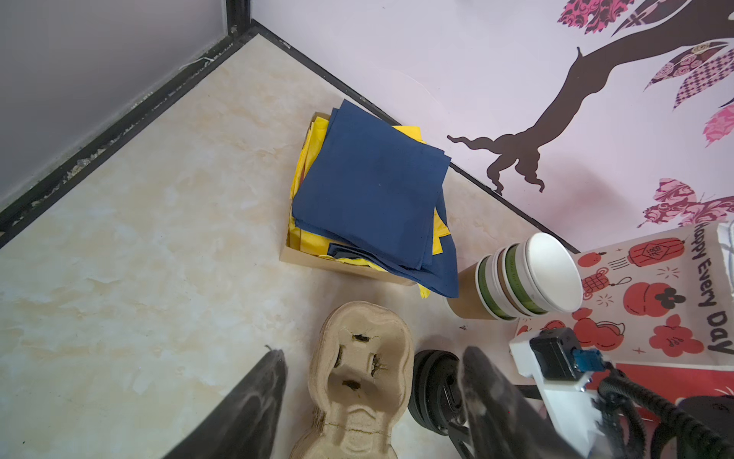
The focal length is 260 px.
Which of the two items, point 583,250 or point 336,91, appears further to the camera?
point 583,250

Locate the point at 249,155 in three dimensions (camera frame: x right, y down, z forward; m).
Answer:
(-0.179, -0.086, 0.376)

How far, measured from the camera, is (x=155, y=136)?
333 millimetres

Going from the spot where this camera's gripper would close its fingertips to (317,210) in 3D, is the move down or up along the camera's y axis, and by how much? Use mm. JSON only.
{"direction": "up", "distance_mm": 61}

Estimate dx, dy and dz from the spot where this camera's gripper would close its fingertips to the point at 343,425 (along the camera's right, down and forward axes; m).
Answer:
(-0.024, 0.128, 0.143)

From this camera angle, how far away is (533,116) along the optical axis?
48.1cm

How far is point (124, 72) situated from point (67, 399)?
1.186 ft

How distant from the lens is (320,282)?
351 mm

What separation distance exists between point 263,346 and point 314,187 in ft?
0.641

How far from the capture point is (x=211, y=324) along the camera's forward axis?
0.286 m

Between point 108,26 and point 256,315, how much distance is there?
1.196 ft

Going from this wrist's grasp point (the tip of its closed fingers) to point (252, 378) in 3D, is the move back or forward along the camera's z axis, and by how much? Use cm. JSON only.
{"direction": "back", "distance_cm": 1.9}

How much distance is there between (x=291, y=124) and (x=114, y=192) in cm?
23.9

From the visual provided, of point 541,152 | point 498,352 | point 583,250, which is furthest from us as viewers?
point 583,250

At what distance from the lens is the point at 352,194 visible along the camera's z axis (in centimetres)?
37.5

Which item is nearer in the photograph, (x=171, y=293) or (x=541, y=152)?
(x=171, y=293)

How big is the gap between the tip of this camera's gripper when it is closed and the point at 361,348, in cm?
23.4

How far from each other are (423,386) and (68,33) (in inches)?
21.43

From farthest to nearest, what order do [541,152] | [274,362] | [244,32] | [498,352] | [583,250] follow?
1. [583,250]
2. [541,152]
3. [244,32]
4. [498,352]
5. [274,362]

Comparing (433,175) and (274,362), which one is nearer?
(274,362)

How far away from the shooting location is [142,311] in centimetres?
26.7

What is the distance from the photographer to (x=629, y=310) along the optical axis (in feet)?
1.109

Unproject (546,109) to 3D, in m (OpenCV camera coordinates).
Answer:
(0.318, -0.184, 0.465)

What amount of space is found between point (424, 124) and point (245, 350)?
19.39 inches

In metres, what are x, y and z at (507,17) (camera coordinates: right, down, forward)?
(0.204, -0.281, 0.384)

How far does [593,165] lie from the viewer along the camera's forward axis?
20.26 inches

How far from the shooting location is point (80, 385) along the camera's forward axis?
0.232m
